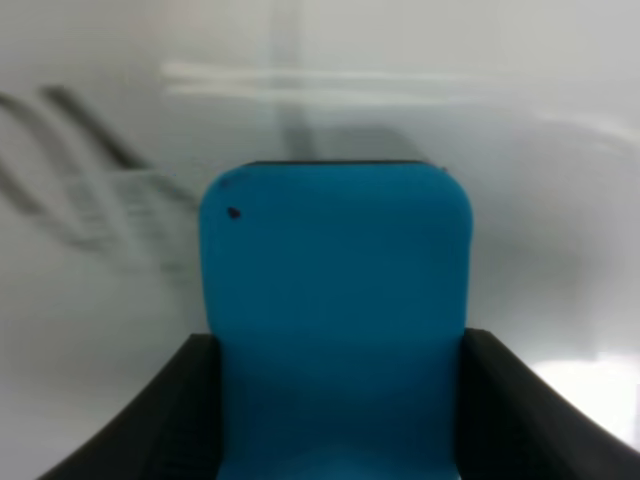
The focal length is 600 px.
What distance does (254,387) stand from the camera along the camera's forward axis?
11.6 centimetres

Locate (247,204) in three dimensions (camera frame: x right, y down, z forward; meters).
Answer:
(-0.013, -0.007, 0.110)

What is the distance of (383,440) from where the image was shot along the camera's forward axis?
0.118 metres

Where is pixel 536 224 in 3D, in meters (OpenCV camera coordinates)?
(0.046, -0.004, 0.127)

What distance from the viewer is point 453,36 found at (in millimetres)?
121

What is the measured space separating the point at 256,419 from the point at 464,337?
1.70 inches

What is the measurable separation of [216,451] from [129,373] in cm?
3.4

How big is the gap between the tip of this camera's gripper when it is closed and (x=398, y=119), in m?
0.057

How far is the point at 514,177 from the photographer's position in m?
0.125

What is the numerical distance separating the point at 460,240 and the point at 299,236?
3.0 cm

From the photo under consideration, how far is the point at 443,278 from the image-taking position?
0.112 meters

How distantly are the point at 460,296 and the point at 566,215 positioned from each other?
0.108ft

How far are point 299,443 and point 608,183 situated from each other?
8.2 cm

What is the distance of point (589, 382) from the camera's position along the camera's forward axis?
0.135 meters

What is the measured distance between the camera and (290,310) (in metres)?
0.114

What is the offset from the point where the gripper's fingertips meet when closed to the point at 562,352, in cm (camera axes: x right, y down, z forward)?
(4.9, -0.7, 1.4)

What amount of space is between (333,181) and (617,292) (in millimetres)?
68

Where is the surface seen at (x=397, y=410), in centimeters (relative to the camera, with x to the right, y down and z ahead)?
(1.5, 3.2, 11.7)

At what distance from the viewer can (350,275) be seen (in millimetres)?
112

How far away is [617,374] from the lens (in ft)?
0.441

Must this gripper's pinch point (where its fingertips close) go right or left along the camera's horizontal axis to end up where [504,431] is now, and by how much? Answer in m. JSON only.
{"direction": "right", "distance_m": 0.024}
